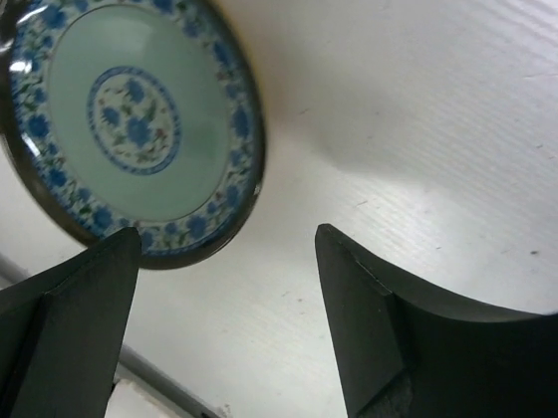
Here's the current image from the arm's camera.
Before grasping the teal patterned plate at pixel (125,99), does the gripper need to go left?
yes
if the hand moves 2.8cm straight ahead, does it still fall short of the teal patterned plate at pixel (125,99)
yes
